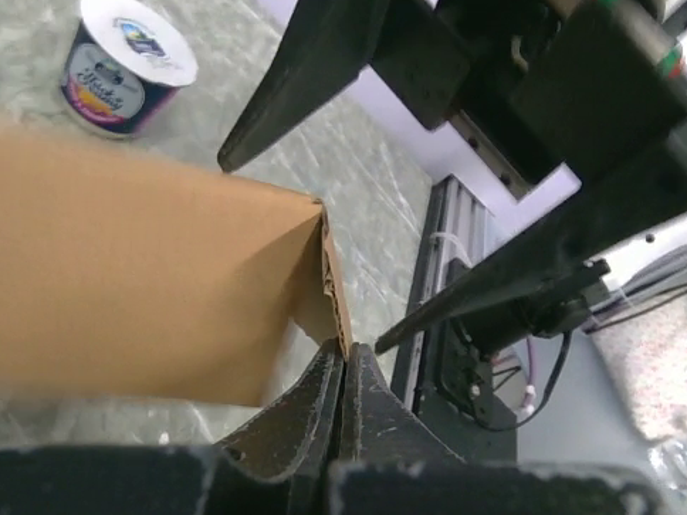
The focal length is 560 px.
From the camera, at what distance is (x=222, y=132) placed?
46.6 centimetres

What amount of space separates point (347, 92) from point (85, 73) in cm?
40.0

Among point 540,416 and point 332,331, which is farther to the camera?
point 540,416

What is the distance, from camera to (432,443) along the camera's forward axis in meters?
0.08

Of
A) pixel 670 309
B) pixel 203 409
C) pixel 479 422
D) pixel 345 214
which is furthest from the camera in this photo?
pixel 670 309

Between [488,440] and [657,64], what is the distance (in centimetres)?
40.3

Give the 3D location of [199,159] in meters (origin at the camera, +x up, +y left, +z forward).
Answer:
(0.073, 0.107, 0.426)

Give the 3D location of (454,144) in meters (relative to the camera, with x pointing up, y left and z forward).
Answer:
(0.152, -0.150, 0.748)

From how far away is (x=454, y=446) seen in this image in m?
0.44

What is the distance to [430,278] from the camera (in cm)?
57.0

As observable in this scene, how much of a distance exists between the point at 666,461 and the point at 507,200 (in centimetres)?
41.9

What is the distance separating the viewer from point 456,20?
190 millimetres

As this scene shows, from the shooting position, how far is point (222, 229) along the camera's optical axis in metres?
0.14

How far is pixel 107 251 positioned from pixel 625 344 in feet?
2.63

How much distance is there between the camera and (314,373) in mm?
114

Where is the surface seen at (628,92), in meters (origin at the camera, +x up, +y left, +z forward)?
(0.043, -0.075, 0.145)

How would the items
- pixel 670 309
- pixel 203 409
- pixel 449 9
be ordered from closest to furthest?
pixel 449 9
pixel 203 409
pixel 670 309

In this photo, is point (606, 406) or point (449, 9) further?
point (606, 406)

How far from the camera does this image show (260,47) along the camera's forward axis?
1.958 feet

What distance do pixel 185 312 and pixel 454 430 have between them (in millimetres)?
362

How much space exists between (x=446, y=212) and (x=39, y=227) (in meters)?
0.60

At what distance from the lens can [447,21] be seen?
189 mm
